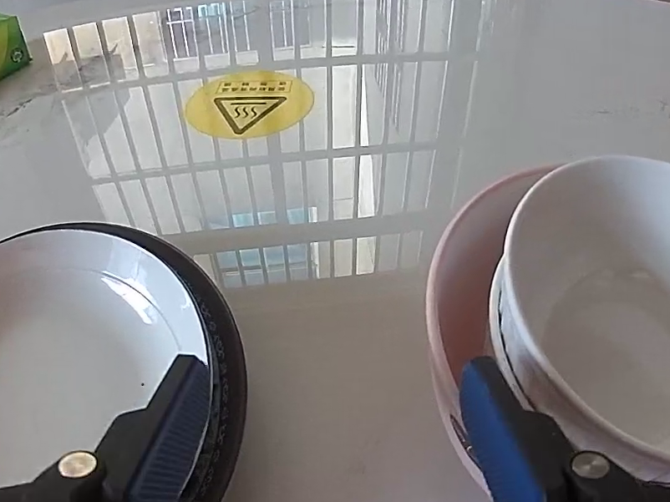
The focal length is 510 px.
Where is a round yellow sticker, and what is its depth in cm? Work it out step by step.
Pixel: (251, 105)
Endpoints: (184, 109), (314, 100)
Span in the image = √((314 - 184)² + (109 - 100)²) = 130 px
Actual span ≈ 10.1 cm
Depth = focal length · actual span / span in the image = 510 · 10.1 / 130 = 39.6 cm
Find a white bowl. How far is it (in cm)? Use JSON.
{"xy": [652, 310], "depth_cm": 16.8}
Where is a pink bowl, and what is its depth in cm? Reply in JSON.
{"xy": [455, 285], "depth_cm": 16.7}
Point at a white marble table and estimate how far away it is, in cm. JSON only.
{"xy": [342, 51], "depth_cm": 44.4}
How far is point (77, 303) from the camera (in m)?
0.221
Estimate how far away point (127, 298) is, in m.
0.217
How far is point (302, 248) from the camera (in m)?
0.274
